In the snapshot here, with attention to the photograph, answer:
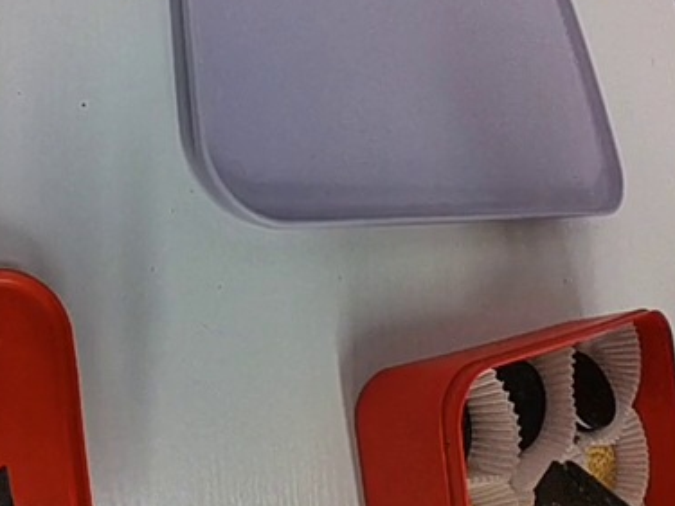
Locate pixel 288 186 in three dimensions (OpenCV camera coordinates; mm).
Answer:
(-20, -28, 255)

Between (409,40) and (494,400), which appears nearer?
(494,400)

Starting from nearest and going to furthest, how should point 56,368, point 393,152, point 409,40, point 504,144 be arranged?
point 56,368
point 393,152
point 409,40
point 504,144

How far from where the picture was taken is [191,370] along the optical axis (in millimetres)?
219

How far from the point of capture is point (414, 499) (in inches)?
8.82

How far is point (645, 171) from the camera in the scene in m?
0.450

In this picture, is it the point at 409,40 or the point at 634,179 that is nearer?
the point at 409,40

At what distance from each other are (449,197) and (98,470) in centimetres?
20.8

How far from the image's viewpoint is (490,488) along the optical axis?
0.260m

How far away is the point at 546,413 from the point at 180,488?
0.617 feet

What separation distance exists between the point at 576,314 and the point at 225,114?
0.795 feet

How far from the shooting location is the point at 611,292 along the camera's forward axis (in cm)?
38.4

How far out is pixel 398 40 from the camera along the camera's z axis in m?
0.312

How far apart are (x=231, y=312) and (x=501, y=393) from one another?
124 millimetres

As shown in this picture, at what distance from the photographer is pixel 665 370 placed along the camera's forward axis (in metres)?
0.317

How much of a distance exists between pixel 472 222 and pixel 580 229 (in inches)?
4.09

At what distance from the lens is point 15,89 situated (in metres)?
0.198

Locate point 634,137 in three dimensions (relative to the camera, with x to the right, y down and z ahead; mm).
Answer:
(241, -87, 450)

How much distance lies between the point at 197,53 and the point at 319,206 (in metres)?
0.083

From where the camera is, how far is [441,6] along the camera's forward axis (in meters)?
0.340

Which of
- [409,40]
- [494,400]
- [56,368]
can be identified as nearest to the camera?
[56,368]

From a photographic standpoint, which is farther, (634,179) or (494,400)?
(634,179)

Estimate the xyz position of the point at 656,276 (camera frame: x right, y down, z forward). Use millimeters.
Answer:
(244, 22, 427)
